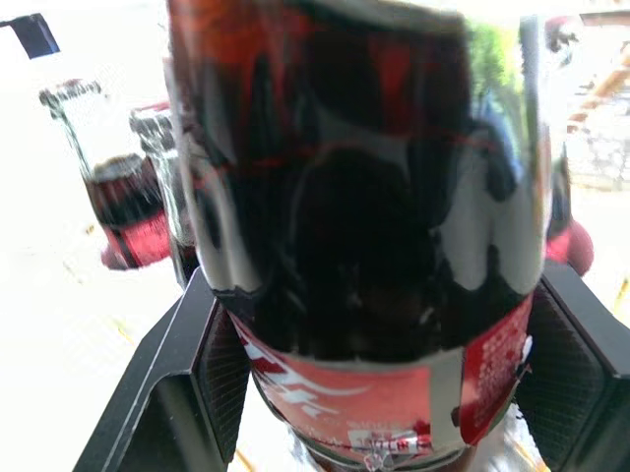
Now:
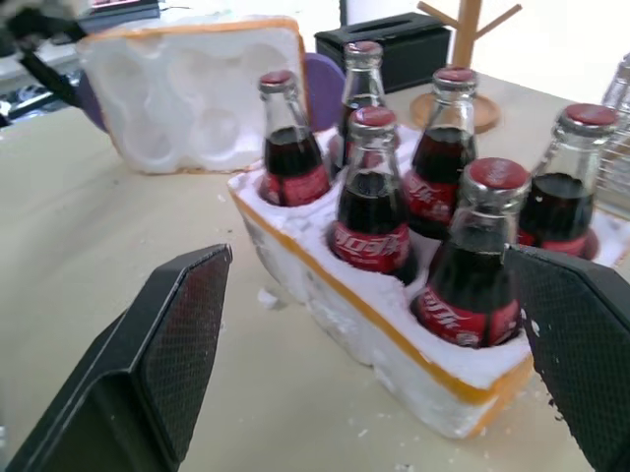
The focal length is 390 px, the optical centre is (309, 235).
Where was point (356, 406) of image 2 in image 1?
out of view
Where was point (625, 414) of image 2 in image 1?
on the gripper
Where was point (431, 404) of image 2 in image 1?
out of view
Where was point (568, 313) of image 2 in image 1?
on the gripper
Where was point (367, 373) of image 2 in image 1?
out of view
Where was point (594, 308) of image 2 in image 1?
on the gripper
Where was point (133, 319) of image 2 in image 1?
on the gripper
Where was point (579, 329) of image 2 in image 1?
on the gripper
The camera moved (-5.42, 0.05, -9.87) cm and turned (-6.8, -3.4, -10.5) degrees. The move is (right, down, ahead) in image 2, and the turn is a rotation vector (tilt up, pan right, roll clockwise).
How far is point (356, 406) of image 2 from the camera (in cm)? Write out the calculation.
In image 1: out of view, so can't triangulate
Depth by eye ≈ 27.7 cm
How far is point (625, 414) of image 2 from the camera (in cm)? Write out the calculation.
In image 1: it moves with the camera, so can't triangulate
Depth by eye ≈ 6.1 cm
